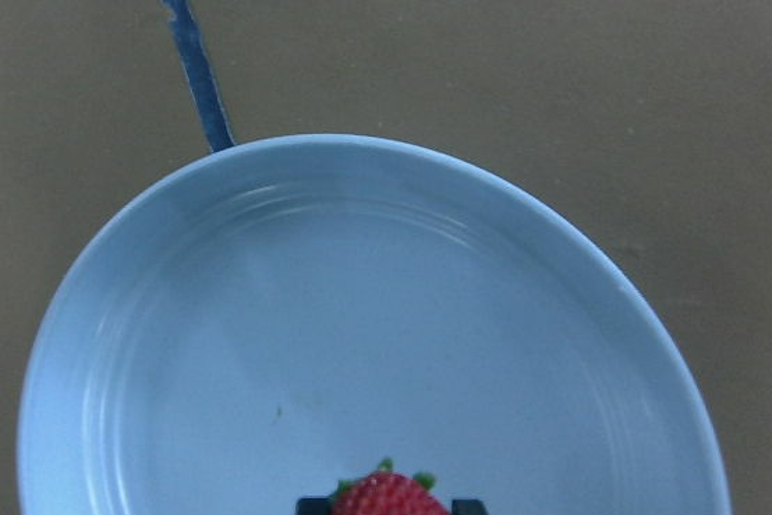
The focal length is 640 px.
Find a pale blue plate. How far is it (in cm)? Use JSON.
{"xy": [311, 307], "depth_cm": 20.2}
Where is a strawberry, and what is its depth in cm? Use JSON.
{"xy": [385, 497], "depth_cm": 14.6}
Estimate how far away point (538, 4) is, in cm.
18.8
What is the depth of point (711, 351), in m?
0.173
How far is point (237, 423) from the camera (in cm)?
20.9
